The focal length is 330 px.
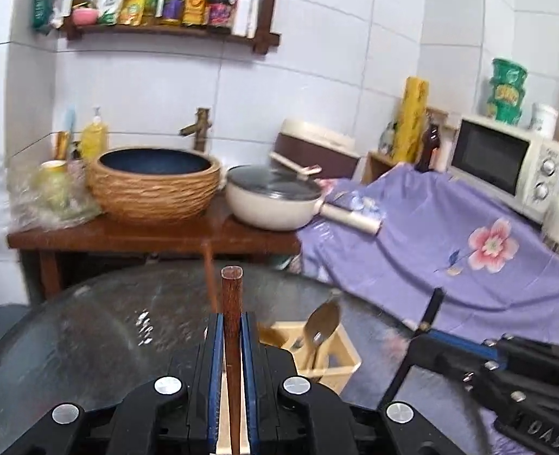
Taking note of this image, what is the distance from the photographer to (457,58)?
43.23 inches

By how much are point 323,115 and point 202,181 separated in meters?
0.672

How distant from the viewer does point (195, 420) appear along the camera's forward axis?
67 millimetres

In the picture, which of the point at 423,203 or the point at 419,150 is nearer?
the point at 423,203

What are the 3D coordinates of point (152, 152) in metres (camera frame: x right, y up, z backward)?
(-0.414, 0.250, -1.022)

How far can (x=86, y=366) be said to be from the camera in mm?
381

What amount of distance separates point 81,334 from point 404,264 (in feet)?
2.601

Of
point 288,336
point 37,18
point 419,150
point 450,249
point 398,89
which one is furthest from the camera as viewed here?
point 398,89

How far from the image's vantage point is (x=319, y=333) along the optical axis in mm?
343

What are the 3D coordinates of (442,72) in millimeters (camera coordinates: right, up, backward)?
(712, 648, -1186)

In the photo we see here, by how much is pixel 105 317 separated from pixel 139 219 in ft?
1.169

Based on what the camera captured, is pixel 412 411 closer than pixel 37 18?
Yes

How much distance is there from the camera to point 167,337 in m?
0.482

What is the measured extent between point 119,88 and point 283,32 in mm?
625

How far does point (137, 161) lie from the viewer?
3.246ft

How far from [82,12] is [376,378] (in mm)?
1214

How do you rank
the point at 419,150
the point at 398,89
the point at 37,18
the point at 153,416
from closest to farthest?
1. the point at 153,416
2. the point at 37,18
3. the point at 419,150
4. the point at 398,89

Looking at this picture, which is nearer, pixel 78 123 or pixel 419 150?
pixel 78 123

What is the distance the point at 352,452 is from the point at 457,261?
97.5cm

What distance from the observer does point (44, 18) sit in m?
0.576

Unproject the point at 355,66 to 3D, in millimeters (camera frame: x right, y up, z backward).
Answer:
(329, 655, -1231)

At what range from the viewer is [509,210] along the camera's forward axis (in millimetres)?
857

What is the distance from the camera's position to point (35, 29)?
0.583 m
